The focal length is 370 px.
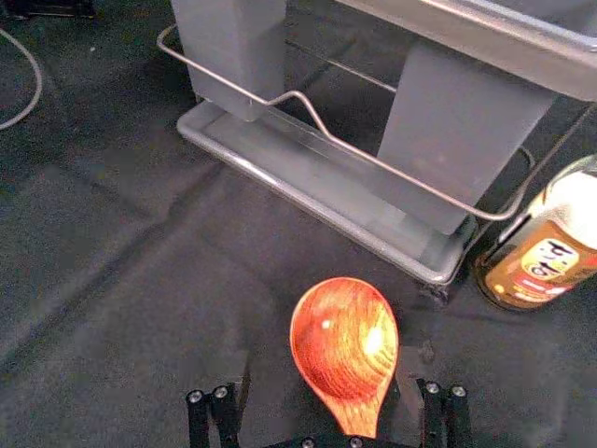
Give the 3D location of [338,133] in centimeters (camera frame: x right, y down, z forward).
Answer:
(3.6, -8.2, 32.8)

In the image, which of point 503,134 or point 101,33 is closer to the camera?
point 503,134

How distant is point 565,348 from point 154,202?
29.5 cm

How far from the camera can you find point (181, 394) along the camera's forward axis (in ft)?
0.683

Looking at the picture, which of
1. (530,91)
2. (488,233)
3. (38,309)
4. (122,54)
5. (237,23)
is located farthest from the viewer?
(122,54)

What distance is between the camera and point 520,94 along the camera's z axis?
13.8cm

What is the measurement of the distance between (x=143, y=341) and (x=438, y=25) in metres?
0.222

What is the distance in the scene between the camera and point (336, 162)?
292mm

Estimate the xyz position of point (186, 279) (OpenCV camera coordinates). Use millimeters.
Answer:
(-74, 36, 243)

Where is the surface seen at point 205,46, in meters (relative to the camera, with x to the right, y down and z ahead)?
(-0.058, -0.112, 0.228)

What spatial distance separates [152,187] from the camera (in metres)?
0.279

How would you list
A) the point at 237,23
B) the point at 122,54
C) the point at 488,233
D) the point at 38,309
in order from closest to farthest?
the point at 237,23 < the point at 38,309 < the point at 488,233 < the point at 122,54

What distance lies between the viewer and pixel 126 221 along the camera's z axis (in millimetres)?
263

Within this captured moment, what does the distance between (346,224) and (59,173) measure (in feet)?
0.733

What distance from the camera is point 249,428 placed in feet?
0.661

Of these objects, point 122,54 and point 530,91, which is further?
point 122,54

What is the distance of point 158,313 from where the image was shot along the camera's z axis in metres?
0.231

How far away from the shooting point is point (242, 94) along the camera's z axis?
0.242 meters

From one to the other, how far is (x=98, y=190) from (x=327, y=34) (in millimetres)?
285

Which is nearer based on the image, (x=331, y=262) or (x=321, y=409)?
(x=321, y=409)

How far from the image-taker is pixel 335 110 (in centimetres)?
34.0

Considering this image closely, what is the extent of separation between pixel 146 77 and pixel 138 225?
0.165 metres

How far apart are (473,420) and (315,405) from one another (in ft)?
0.298
